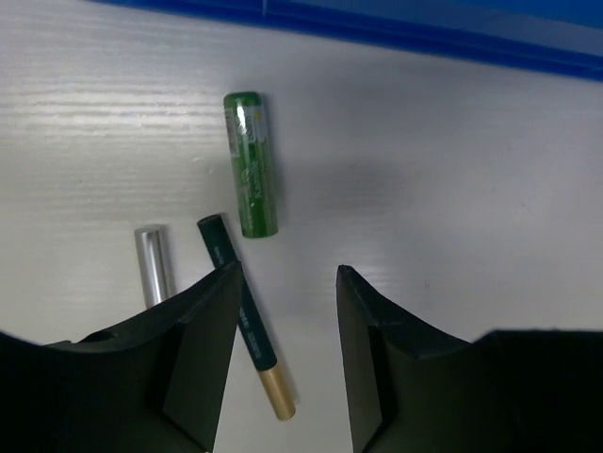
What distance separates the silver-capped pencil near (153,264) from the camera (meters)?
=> 0.185
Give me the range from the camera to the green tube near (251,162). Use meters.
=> 0.171
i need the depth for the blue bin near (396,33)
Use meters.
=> 0.163
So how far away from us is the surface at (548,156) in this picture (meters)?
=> 0.204
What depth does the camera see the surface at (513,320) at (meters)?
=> 0.233
